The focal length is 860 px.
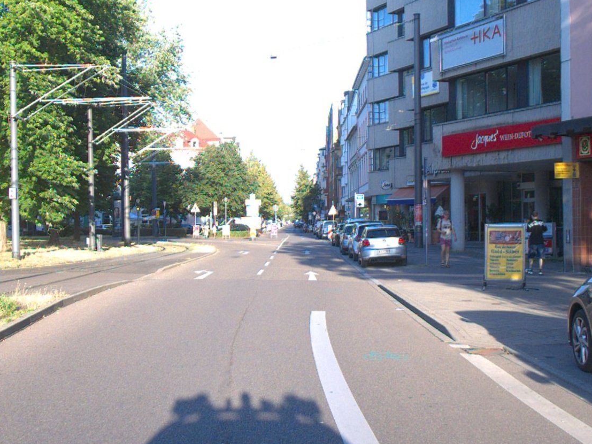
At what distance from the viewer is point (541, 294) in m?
18.4

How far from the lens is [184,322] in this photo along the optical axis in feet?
44.5

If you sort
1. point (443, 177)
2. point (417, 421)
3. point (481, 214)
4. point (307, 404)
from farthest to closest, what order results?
point (481, 214) > point (443, 177) > point (307, 404) > point (417, 421)

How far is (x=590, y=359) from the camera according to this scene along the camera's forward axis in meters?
9.04

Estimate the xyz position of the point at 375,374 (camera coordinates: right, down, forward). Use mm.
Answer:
(826, 1514, 9060)

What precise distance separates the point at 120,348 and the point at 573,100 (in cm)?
1754

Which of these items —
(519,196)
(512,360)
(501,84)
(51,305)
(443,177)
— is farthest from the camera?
(519,196)

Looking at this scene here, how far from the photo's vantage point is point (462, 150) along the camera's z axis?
125 feet

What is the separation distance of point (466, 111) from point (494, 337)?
95.1ft

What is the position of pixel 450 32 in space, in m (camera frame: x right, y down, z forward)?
(6.86, -8.06, 39.00)

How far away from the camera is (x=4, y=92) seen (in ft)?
111

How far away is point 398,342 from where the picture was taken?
11.5 m

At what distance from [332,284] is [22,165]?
16701 millimetres

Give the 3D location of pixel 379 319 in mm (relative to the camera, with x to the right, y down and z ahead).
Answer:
(1346, 1512, 14147)

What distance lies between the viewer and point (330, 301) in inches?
693

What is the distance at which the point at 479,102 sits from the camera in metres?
40.3

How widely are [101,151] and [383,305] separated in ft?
106

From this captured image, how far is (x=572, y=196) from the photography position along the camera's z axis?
24410 millimetres

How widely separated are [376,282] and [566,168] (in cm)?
598

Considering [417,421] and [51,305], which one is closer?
[417,421]

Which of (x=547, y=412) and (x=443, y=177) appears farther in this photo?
(x=443, y=177)

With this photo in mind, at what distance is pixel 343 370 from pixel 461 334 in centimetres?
326
